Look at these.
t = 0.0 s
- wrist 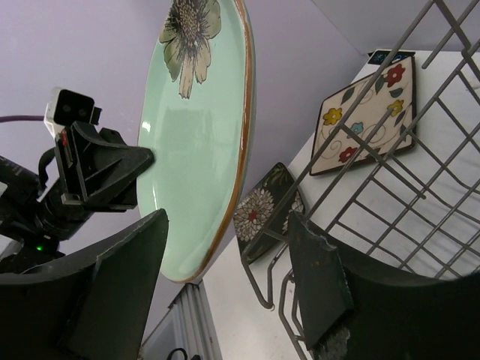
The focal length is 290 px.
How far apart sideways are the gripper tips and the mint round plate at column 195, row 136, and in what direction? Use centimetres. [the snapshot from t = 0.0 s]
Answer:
My estimate is 2.6cm left.
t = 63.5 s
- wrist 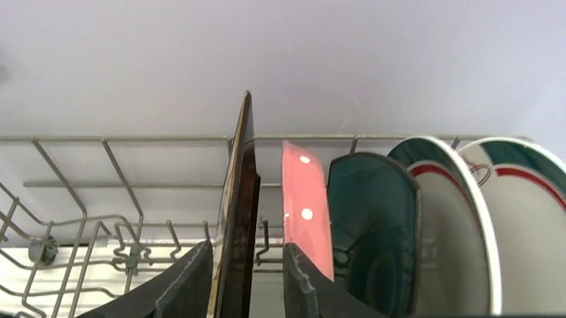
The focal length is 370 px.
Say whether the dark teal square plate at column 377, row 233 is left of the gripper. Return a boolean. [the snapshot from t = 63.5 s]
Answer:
false
